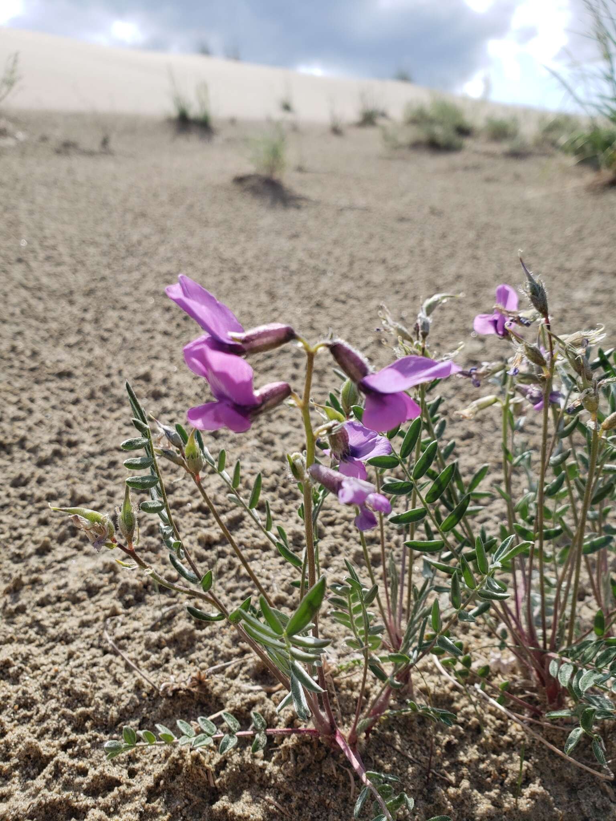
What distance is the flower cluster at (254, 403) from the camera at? Roughly 190 mm from the viewpoint.
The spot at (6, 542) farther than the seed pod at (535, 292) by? The spot at (6, 542) is farther by 115 mm.
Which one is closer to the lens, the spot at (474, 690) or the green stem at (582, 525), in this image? the green stem at (582, 525)
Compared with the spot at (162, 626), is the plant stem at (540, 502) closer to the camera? Yes
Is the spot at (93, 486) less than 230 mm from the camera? No
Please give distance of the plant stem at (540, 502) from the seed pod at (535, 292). Roughly 64 mm in a straight line.
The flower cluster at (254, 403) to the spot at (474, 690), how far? approx 161 mm
